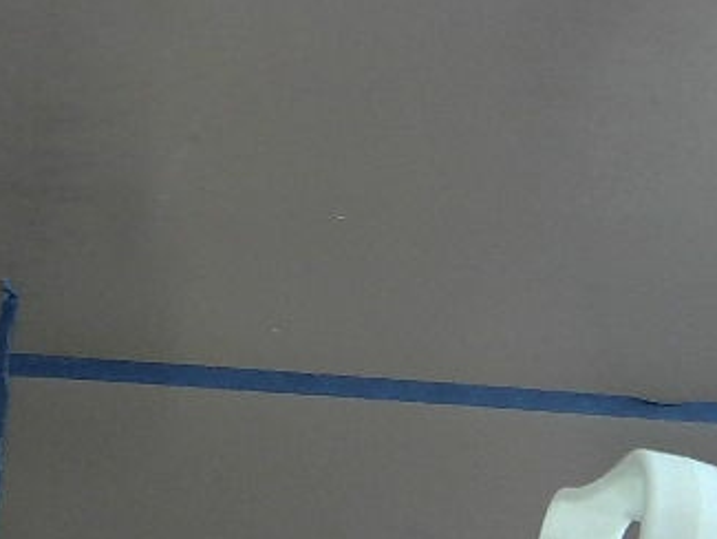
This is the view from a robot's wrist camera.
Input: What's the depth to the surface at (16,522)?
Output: Somewhere near 40.4 centimetres.
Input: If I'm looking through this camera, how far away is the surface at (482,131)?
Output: 46.1 centimetres from the camera.
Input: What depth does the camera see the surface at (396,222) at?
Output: I'd estimate 44.8 centimetres.
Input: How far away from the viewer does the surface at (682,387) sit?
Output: 45.0 centimetres, roughly.
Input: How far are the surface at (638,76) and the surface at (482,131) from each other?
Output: Just about 7.8 centimetres.
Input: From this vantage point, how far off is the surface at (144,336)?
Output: Maybe 42.5 centimetres.
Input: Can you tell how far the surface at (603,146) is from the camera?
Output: The camera is 46.7 centimetres from the surface at (603,146).
